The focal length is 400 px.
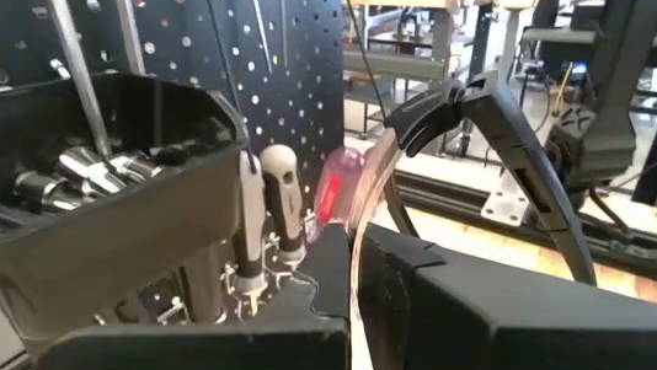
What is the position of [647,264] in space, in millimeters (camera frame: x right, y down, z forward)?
(368, 92, 467)

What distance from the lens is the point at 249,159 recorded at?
0.245m

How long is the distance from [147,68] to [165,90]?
53 millimetres

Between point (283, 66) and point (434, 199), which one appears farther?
point (434, 199)

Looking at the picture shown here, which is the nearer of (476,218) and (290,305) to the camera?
(290,305)

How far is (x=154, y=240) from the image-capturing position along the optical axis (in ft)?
0.429

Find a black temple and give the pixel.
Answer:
(508,148)

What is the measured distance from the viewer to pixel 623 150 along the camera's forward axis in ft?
1.427

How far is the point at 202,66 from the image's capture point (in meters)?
0.261

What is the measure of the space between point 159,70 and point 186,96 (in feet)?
0.251

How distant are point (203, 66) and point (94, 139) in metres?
0.091

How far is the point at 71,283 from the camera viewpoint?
112 millimetres

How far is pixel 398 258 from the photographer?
74mm

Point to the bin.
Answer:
(67, 198)

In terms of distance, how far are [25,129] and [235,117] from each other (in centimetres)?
10.8

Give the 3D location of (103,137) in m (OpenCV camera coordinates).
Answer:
(-0.114, -0.024, 0.198)

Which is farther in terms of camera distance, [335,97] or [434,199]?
[434,199]

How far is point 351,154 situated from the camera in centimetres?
26.3

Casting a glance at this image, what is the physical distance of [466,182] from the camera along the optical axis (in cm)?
65.9
